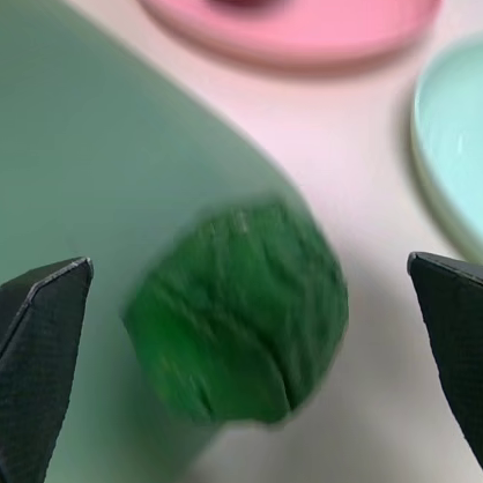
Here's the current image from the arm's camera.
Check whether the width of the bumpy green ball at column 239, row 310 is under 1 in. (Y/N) N
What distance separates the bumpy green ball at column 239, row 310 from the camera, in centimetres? 9.5 cm
